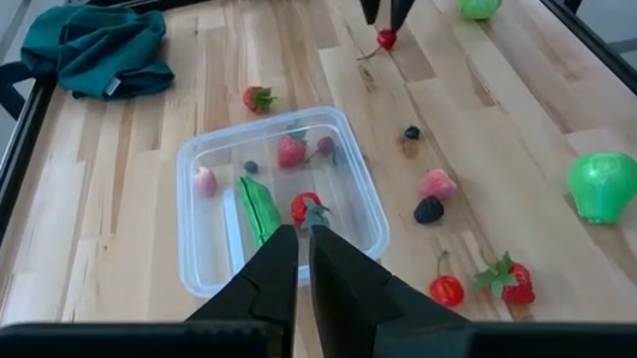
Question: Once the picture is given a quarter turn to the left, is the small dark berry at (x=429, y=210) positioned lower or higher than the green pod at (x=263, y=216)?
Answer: Higher

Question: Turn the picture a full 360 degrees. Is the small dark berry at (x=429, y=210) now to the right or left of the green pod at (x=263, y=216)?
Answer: Right

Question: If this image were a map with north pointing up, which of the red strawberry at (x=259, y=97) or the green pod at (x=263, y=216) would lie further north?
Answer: The red strawberry

